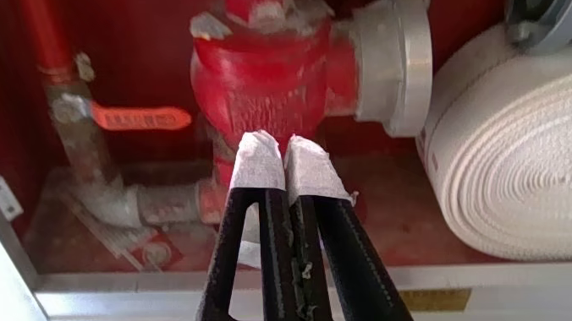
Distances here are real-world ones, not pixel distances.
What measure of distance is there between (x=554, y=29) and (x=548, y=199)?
13.7 cm

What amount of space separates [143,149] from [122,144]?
2.0 cm

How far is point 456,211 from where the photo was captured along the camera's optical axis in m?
0.425

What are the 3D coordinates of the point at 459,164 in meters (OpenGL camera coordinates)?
(0.121, -0.003, -0.401)

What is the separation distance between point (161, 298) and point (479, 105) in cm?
28.3

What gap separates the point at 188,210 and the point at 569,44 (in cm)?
31.3

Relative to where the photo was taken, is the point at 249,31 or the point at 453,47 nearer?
the point at 249,31

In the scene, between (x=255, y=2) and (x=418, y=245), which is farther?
(x=418, y=245)

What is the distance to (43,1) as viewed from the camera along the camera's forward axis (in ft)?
1.177

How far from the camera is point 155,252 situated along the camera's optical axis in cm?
48.4

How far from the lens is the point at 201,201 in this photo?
47.5cm

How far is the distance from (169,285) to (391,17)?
0.869 feet

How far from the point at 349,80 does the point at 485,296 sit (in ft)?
0.698

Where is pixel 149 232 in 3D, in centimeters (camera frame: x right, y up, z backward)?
(-12.5, -6.7, -49.8)

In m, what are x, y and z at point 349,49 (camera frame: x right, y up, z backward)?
(0.040, 0.071, -0.361)

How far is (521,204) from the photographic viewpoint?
1.394 feet

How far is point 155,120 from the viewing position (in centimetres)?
37.2

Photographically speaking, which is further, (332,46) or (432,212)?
(432,212)

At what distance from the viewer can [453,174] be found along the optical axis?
405 millimetres

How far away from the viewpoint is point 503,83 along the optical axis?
0.387 m

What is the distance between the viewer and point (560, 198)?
0.428m
